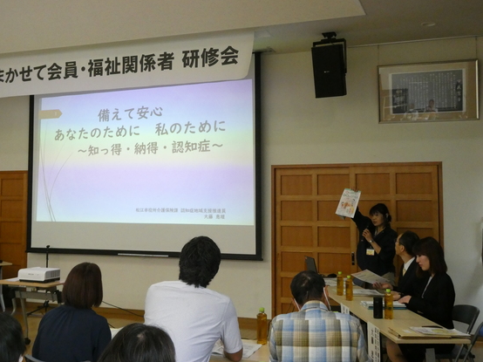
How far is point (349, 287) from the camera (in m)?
5.200
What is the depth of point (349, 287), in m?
5.200
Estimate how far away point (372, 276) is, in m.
5.462
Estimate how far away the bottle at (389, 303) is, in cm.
445.0
